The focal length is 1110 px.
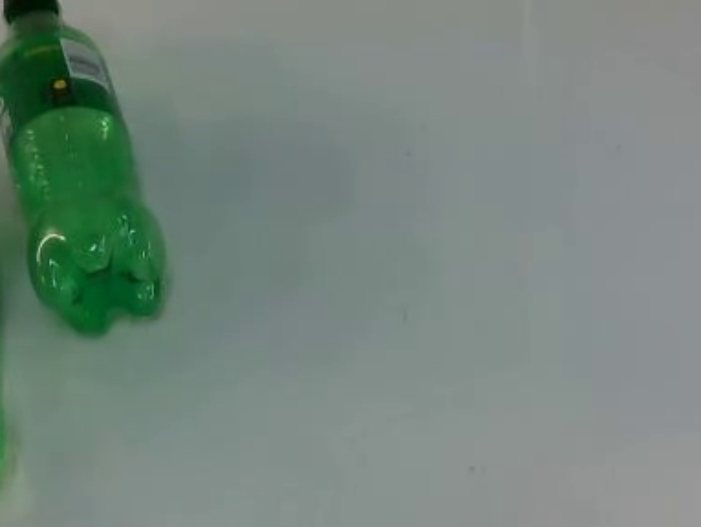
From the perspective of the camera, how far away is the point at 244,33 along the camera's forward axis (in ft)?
2.206

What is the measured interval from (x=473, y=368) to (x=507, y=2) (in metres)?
0.284

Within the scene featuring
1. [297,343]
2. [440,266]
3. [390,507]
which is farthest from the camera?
[440,266]

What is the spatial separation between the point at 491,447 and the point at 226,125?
0.807ft

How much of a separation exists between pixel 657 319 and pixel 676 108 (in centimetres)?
15.4

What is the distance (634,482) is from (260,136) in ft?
0.891

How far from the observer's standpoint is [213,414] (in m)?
0.477

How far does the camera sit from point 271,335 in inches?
20.05

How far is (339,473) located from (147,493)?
8.0 centimetres

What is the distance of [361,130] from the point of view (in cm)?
61.1

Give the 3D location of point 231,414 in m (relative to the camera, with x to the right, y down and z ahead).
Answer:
(-0.051, 0.065, 0.478)

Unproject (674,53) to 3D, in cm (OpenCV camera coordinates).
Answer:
(18.1, -11.7, 65.9)

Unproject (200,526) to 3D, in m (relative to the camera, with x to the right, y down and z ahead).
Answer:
(-0.060, 0.106, 0.439)

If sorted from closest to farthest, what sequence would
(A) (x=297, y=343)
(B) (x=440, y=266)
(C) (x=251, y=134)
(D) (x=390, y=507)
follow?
(D) (x=390, y=507) → (A) (x=297, y=343) → (B) (x=440, y=266) → (C) (x=251, y=134)

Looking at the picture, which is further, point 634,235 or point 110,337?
point 634,235

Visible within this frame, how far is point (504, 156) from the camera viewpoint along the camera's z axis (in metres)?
0.598

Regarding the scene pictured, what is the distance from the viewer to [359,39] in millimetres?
669

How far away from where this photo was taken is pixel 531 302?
526mm

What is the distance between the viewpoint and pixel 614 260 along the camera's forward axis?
54.6 cm

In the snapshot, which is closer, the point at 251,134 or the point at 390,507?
the point at 390,507

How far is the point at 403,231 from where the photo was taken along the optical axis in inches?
21.98

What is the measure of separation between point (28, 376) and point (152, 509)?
0.094 m

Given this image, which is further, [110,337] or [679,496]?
[110,337]
